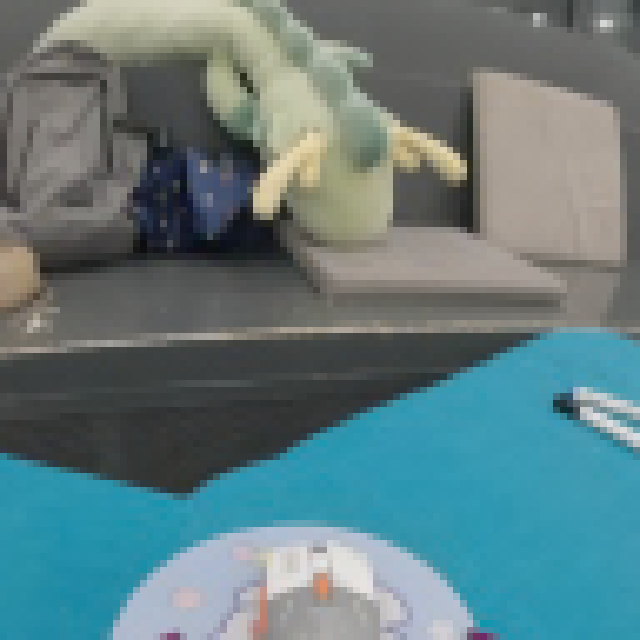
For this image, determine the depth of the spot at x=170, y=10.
108.9 centimeters.
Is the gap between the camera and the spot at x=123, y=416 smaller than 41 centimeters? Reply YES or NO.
NO.
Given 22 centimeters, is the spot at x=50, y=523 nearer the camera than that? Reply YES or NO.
NO.
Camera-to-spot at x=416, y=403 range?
56.9 centimeters.
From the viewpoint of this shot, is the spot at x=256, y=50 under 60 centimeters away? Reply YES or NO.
NO.
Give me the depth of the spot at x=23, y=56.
143.7 centimeters.
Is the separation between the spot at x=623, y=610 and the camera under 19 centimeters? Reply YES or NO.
NO.
